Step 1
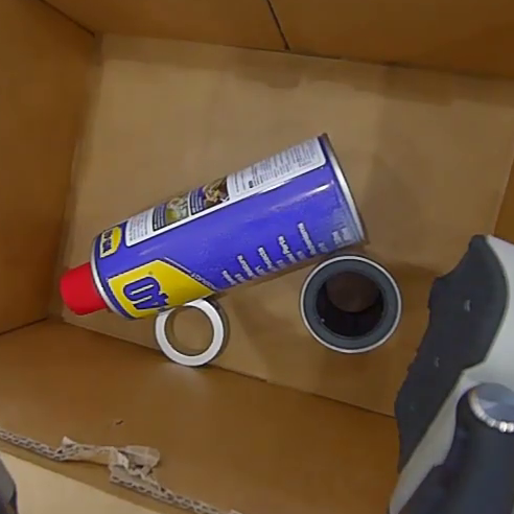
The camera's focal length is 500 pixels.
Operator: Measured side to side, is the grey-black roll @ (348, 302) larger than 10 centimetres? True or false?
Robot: false
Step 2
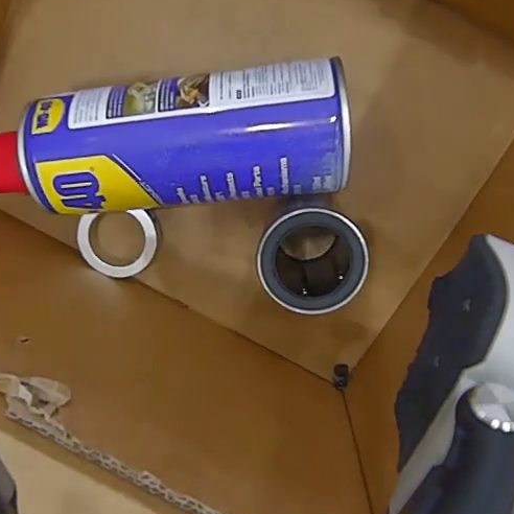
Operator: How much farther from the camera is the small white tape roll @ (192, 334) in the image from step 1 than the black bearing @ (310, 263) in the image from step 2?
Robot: 9.5 centimetres
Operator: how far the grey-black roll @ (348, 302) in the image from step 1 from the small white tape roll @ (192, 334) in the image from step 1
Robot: 12.0 centimetres
